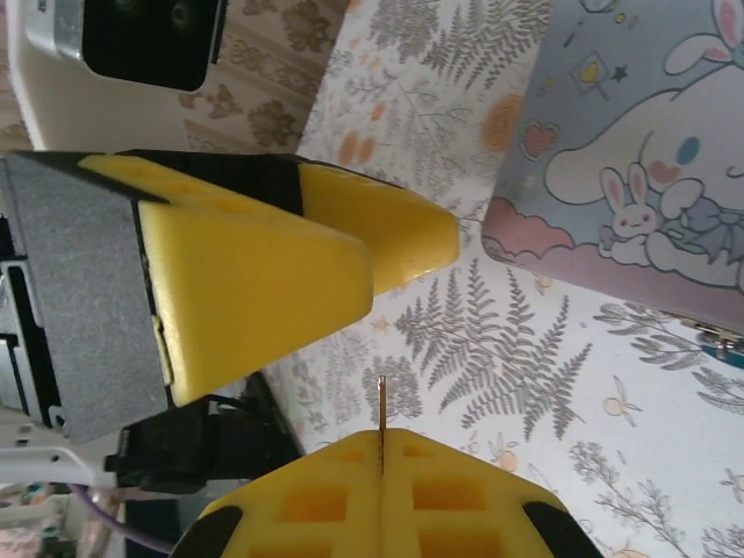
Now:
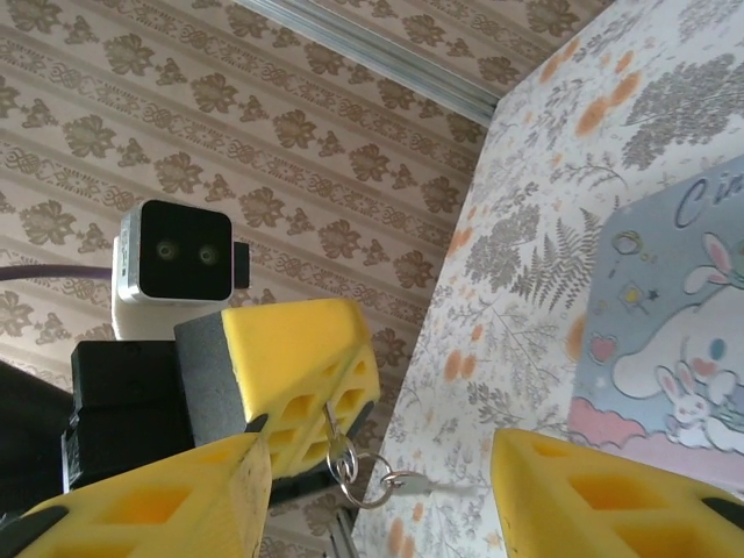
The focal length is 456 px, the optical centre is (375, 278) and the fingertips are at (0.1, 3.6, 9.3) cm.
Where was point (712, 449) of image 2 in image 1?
[648, 267]
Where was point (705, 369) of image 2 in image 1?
[665, 174]
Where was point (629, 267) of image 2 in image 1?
[595, 32]
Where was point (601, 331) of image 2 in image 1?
[541, 118]
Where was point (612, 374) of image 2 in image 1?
[544, 173]
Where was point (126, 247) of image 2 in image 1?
out of view
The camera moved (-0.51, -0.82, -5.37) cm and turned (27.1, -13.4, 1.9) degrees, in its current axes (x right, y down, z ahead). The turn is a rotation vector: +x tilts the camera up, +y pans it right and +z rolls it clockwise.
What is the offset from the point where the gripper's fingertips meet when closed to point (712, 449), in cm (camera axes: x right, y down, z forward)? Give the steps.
Same point in image 1: (648, 267)
Lens distortion: small
With the camera's turn undone = (648, 267) rotated by (-27.1, 13.4, -1.9) degrees = (872, 507)
Disparity in x = 872 − 712 = 160 px
Pixels from centre = 872 − 375 = 497 px
Depth = (focal length × move right − pixels from centre × move ahead) / disparity = (456 × (-0.51) − 497 × (-5.37)) / 160 = (-232.56 − (-2668.89)) / 160 = 2436.33 / 160 = 15.2 cm
Right of the camera ≈ 11.4 cm
Down from the camera ≈ 5.8 cm
Offset = (right, down, depth) − fingertips = (11.4, 5.8, 15.2) − (0.1, 3.6, 9.3) = (11.3, 2.2, 5.9) cm
Is that point where the fingertips would close? no
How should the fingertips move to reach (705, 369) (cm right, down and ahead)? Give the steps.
Same point in image 1: (665, 174)
Lens distortion: small
With the camera's turn undone = (665, 174) rotated by (-27.1, 13.4, -1.9) degrees = (844, 382)
Disparity in x = 844 − 705 = 139 px
Pixels from centre = 844 − 375 = 469 px
Depth = (focal length × move right − pixels from centre × move ahead) / disparity = (456 × (-0.51) − 469 × (-5.37)) / 139 = (-232.56 − (-2518.53)) / 139 = 2285.97 / 139 = 16.4 cm
Right of the camera ≈ 12.0 cm
Down from the camera ≈ 3.3 cm
Offset = (right, down, depth) − fingertips = (12.0, 3.3, 16.4) − (0.1, 3.6, 9.3) = (11.9, -0.3, 7.1) cm
Is that point where the fingertips would close? no
